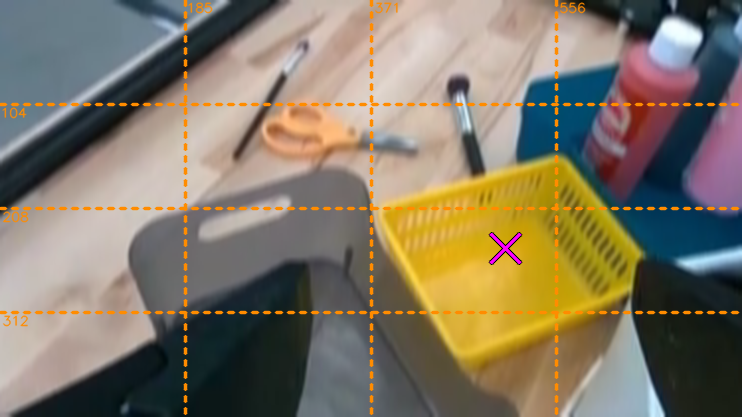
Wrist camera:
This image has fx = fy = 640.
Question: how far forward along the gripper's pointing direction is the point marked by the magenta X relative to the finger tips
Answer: In the pointing direction, the distance still to close between the jaws and the point marked by the magenta X is 33.2 cm.

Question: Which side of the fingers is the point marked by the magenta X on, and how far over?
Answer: Measured sideways from the fingers, the position of the point marked by the magenta X is 4.8 cm right.

